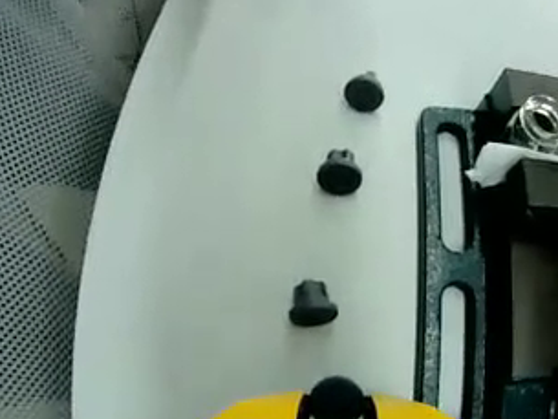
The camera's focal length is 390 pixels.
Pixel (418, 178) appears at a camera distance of 0.161 metres.
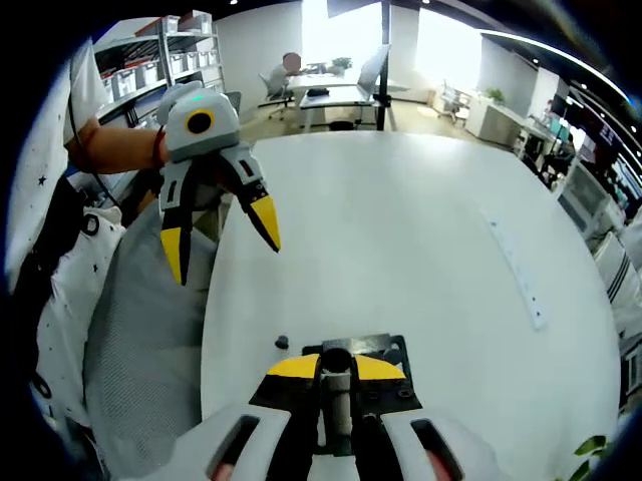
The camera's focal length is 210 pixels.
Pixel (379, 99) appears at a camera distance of 0.657 metres.
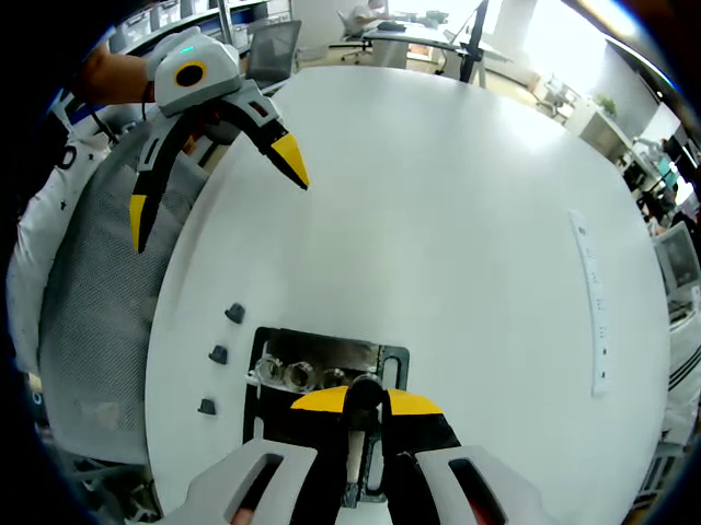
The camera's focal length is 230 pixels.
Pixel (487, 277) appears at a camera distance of 0.219 metres.
